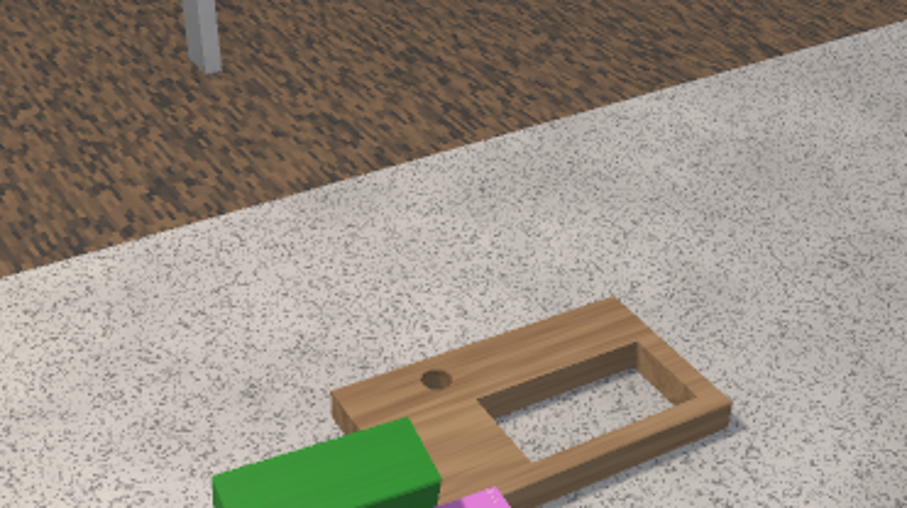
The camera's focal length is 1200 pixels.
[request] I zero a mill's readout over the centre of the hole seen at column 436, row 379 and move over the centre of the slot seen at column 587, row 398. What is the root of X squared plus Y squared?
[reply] Approximately 0.052 m.
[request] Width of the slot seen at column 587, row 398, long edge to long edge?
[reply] Approximately 0.035 m.
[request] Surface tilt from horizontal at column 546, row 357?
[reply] Approximately 1 degree.
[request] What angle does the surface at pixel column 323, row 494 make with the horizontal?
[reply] Approximately 12 degrees.
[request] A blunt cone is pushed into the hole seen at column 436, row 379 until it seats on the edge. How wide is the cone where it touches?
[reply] Approximately 0.011 m.
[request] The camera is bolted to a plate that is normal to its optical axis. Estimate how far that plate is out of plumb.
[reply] Approximately 34 degrees.
